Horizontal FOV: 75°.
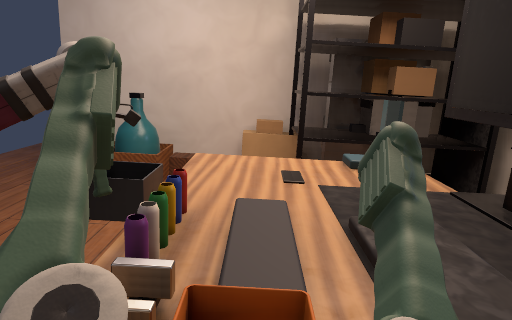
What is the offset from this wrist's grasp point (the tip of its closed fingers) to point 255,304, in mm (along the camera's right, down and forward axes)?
(0, 183, 247)

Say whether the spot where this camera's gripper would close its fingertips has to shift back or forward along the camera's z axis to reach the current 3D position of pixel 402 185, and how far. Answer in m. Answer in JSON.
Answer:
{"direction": "back", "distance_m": 0.027}

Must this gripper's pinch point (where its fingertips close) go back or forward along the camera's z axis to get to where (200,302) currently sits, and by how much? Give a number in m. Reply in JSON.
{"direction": "forward", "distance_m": 0.247}

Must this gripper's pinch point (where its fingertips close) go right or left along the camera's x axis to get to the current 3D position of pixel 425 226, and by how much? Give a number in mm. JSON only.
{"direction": "right", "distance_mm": 51}

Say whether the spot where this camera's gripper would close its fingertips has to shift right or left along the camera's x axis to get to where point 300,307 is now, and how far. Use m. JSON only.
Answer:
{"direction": "right", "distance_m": 0.052}

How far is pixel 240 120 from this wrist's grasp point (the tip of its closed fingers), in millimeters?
3888

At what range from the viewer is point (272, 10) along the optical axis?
3717 millimetres

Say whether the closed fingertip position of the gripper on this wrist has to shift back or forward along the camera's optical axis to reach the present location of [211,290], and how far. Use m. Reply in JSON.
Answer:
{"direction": "forward", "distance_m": 0.243}

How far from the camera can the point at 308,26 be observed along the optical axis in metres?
2.759

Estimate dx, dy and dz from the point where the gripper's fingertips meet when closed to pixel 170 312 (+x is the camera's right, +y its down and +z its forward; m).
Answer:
(-0.106, 0.210, 0.285)

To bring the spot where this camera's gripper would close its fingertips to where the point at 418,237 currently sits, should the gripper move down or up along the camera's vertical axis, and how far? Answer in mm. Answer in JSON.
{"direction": "down", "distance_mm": 41}

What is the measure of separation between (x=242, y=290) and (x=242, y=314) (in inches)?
1.22

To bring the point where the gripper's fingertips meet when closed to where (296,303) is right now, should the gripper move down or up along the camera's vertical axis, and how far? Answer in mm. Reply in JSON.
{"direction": "down", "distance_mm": 182}

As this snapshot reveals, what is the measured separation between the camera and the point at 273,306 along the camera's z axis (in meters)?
0.381

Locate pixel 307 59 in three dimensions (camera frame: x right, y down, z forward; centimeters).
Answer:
(43.3, -84.5, 281.7)

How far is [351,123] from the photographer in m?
3.447

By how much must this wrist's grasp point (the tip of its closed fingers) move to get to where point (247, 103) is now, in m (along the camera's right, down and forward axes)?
(-0.099, -0.647, 3.812)

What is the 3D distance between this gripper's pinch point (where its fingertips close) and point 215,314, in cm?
32.1

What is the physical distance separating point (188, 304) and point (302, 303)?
12.9 centimetres
